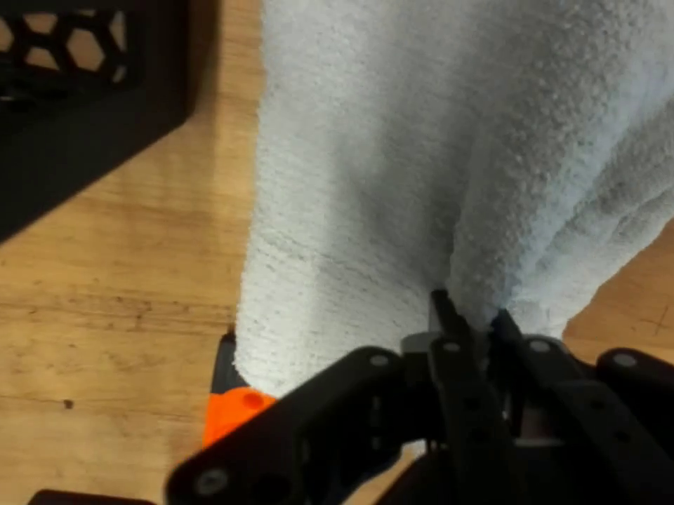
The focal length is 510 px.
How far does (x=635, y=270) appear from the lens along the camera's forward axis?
0.205 meters

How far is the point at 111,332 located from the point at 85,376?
3.4cm

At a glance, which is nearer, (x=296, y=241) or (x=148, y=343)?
(x=296, y=241)

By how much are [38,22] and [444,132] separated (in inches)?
5.77

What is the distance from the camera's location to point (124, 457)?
290mm

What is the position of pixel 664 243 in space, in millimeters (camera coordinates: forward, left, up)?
(199, -132, 4)

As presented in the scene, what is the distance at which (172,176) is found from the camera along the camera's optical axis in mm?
208

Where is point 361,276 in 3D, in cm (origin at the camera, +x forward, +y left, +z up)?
(16.7, -0.8, -0.8)

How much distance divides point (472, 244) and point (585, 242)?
0.041 meters

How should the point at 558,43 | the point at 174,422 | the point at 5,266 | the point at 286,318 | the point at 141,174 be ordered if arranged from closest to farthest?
the point at 558,43 < the point at 286,318 < the point at 141,174 < the point at 5,266 < the point at 174,422

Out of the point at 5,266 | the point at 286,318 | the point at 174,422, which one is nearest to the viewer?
the point at 286,318

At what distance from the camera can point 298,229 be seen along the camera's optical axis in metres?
0.165

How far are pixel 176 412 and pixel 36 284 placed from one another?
9.0cm

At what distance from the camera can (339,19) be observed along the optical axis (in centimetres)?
14.0

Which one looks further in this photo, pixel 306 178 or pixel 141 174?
pixel 141 174

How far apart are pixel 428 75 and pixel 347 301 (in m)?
0.075

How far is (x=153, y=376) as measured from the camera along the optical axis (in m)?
0.259

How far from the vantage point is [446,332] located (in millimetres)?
137

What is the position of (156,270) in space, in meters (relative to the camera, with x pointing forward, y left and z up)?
(0.230, 0.078, -0.008)

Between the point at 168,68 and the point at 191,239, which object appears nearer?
the point at 168,68

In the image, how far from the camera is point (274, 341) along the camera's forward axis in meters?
0.181

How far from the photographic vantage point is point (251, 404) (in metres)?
0.254

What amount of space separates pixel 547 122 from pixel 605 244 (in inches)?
2.16
